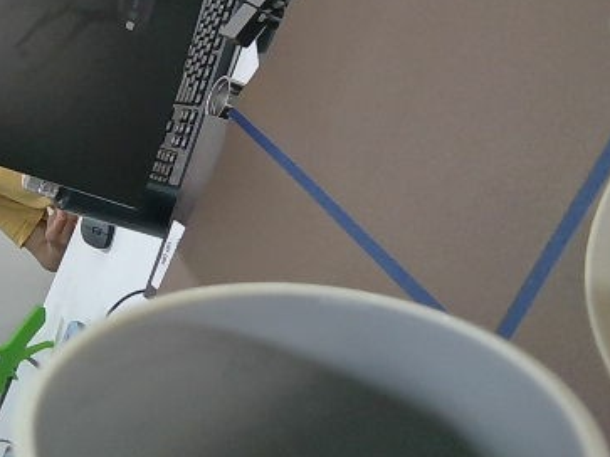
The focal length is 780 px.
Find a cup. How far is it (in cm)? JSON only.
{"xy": [269, 432], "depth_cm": 15.4}
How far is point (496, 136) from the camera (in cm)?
43.6
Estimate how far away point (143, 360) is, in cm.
14.2
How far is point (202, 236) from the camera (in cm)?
73.9
